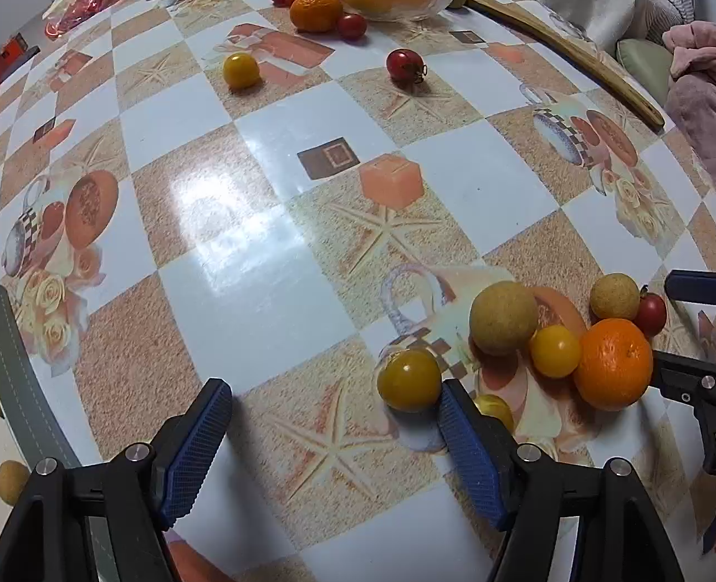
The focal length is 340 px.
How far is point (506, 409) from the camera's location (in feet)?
0.376

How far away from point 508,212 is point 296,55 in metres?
0.163

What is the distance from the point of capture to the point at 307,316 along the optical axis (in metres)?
0.132

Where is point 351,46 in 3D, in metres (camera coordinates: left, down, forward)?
(0.001, -0.166, 0.189)

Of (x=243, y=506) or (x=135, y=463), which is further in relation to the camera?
(x=243, y=506)

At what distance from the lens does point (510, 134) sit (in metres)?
0.170

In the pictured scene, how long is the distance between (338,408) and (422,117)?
6.01 inches

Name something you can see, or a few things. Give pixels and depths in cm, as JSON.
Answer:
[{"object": "patterned table", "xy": [240, 181], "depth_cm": 14.9}, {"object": "yellow tomato", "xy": [408, 379], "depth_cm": 10.9}]

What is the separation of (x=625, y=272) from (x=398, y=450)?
6.07 inches

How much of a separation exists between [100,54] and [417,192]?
328mm

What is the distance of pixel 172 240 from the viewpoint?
0.454 feet

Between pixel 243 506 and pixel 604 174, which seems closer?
pixel 243 506

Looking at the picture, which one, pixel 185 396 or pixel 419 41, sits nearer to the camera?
pixel 185 396

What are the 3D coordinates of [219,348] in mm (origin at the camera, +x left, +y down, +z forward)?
(54, 23, 126)

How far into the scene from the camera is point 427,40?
19.8 cm

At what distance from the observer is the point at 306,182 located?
0.151 m

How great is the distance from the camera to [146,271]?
0.133 m

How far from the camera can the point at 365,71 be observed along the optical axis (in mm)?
179
